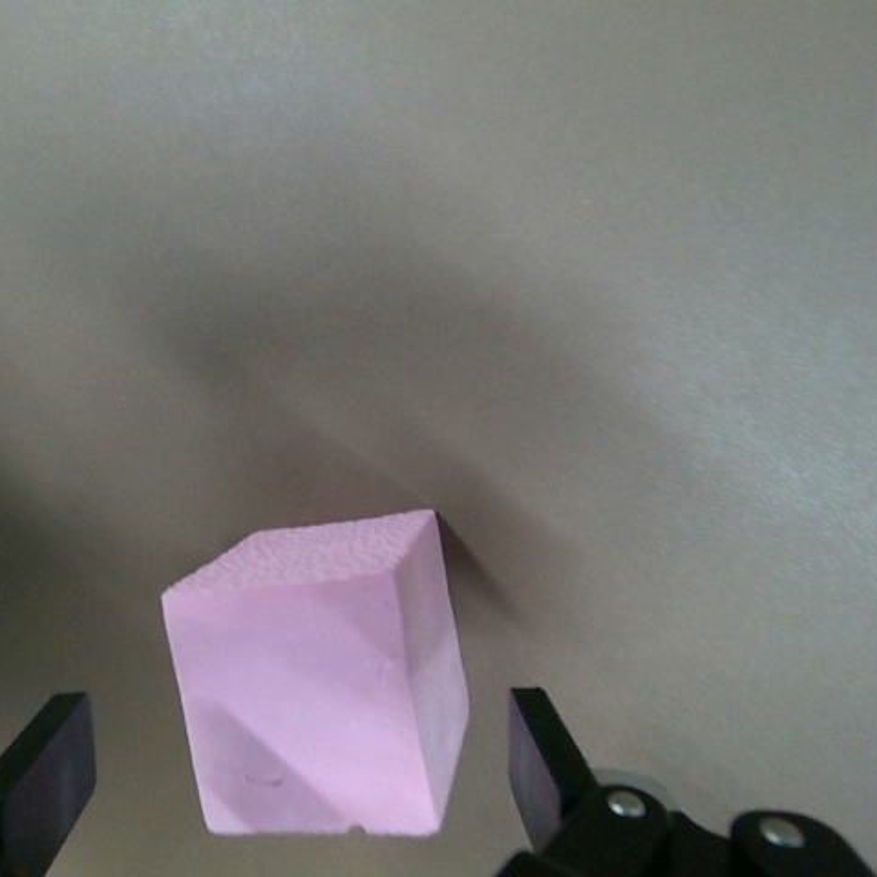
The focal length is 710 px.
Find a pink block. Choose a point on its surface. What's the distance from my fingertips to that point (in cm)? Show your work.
Where the fingertips would meet: pixel (303, 698), depth ≈ 16.4 cm
Pink block: pixel (315, 644), depth ≈ 15.2 cm
Ahead = object depth - fingertip depth = 15.2 - 16.4 = -1.2 cm
Right of the fingertips ≈ 0.3 cm
Down from the fingertips ≈ -1.6 cm
Total distance = √(ahead² + right² + down²) = √((-1.2)² + 0.3² + (-1.6)²) = 2.0 cm
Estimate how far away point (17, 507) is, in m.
0.248
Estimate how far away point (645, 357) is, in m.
0.185
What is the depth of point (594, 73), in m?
0.179
